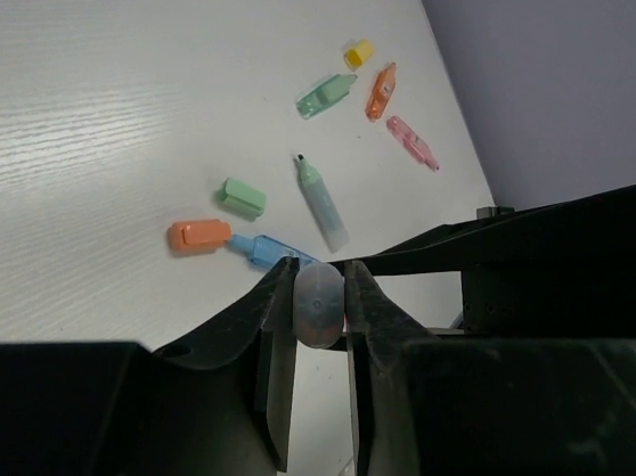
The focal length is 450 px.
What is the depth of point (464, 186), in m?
0.71
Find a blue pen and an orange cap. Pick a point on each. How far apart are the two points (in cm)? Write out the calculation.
Blue pen: pixel (263, 251), depth ≈ 38.4 cm
Orange cap: pixel (201, 235), depth ≈ 34.0 cm
Offset across the image ≈ 4.3 cm
Depth offset = 38.4 - 34.0 = 4.4 cm
Distance = √(offset across the image² + depth offset²) = √(4.3² + 4.4²) = 6.2 cm
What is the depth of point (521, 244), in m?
0.16
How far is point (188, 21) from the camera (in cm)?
39.1
